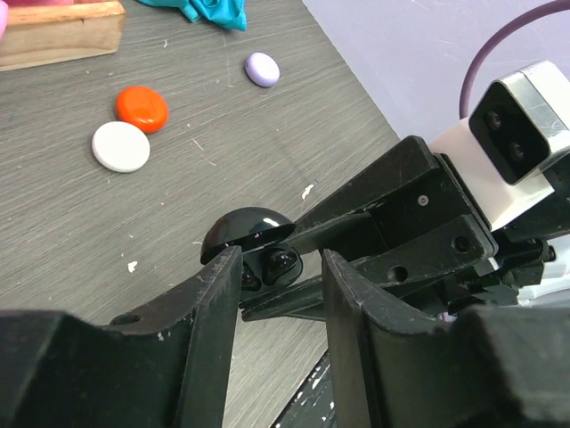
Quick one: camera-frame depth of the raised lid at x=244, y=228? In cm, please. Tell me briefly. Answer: About 15.2 centimetres from the camera.
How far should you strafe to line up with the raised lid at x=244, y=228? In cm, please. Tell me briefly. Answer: Probably 1.6 centimetres left.
